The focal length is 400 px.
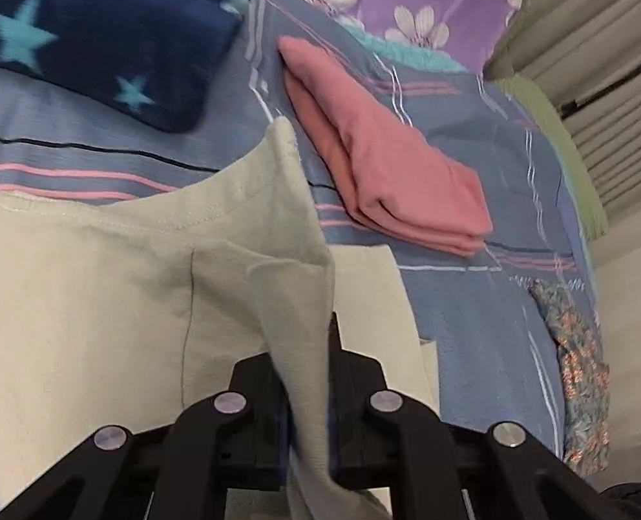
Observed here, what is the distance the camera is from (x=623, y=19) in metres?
0.813

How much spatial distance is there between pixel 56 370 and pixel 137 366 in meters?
0.030

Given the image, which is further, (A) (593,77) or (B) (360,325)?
(A) (593,77)

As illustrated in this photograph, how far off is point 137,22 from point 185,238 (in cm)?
15.4

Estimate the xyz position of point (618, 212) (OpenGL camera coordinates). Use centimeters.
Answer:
(86.3, 11.5, -91.2)

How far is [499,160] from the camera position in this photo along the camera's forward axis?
2.171 feet

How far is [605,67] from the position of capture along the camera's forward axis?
91.3 cm

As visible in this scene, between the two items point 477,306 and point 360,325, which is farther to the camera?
point 477,306

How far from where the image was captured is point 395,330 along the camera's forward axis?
0.275m

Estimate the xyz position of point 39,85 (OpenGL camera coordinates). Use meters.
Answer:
(-0.185, 0.111, -0.196)

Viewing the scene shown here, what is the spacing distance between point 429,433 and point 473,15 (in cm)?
112.4

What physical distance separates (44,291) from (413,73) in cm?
68.3

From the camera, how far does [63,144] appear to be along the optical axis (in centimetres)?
19.3

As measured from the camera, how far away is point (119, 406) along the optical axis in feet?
0.367

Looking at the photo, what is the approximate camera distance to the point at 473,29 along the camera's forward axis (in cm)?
89.8

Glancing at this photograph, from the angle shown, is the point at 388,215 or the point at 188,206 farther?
the point at 388,215

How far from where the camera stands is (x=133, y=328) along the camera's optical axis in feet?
0.403

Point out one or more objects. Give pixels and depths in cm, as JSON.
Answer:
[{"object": "navy starred fleece", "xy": [70, 11], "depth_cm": 16.8}]
